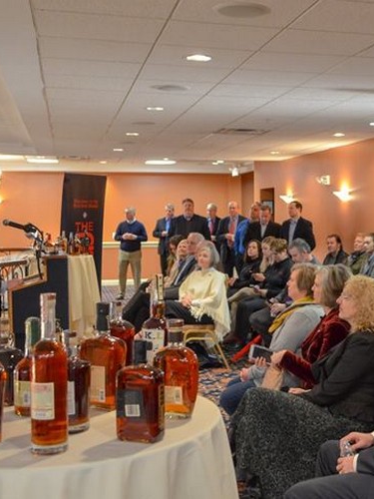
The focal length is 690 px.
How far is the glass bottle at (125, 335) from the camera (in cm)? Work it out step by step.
Opposite edges: (116, 300), (127, 364)
Physical size across the line of sight ≈ 18.0 cm
Size in the image = √((127 − 116)² + (364 − 300)²) = 65 px
Depth = focal length × physical size / size in the image = 690 × 18.0 / 65 = 191.1 cm
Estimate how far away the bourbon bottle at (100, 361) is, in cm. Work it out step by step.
Opposite edges: (102, 302), (102, 408)
Physical size across the line of sight ≈ 26.7 cm
Size in the image = 408 − 302 = 106 px
Depth = focal length × physical size / size in the image = 690 × 26.7 / 106 = 173.8 cm
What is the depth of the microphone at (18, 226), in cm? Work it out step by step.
Opposite edges: (2, 223), (38, 229)
Physical size across the line of sight ≈ 32.2 cm
Size in the image = √((38 − 2)² + (229 − 223)²) = 36 px
Depth = focal length × physical size / size in the image = 690 × 32.2 / 36 = 617.2 cm
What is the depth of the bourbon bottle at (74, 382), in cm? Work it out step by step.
Opposite edges: (74, 331), (80, 432)
Physical size across the line of sight ≈ 22.5 cm
Size in the image = √((80 − 74)² + (432 − 331)²) = 101 px
Depth = focal length × physical size / size in the image = 690 × 22.5 / 101 = 153.7 cm
